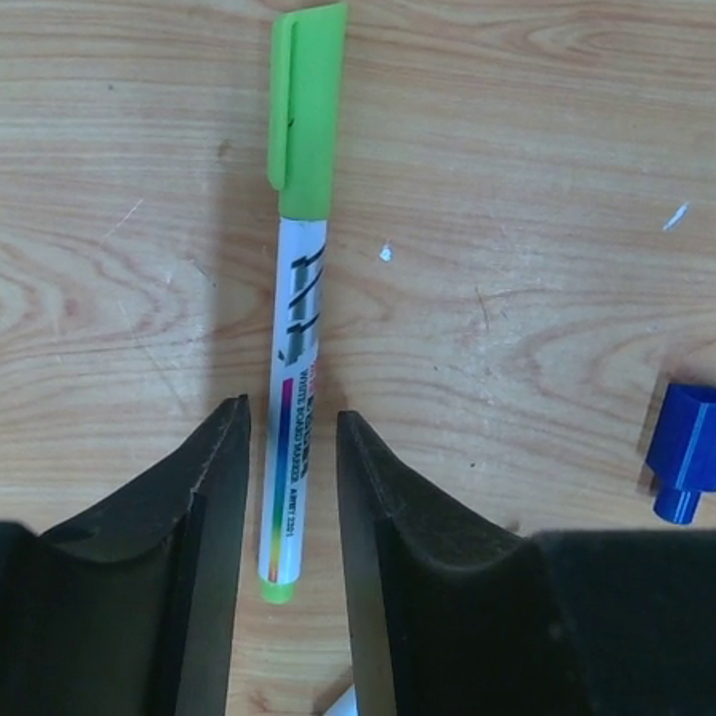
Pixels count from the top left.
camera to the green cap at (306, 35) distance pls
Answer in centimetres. 12 cm
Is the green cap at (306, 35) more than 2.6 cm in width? no
